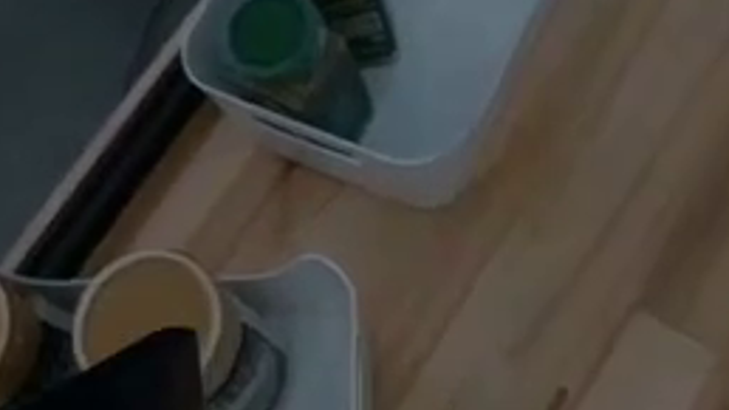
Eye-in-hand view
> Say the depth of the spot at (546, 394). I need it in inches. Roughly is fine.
roughly 16 in
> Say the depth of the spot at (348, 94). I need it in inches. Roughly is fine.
roughly 17 in
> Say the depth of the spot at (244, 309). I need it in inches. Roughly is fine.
roughly 15 in
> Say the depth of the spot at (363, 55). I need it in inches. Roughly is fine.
roughly 19 in
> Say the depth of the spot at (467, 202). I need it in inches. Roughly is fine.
roughly 18 in
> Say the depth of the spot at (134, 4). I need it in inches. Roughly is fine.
roughly 61 in
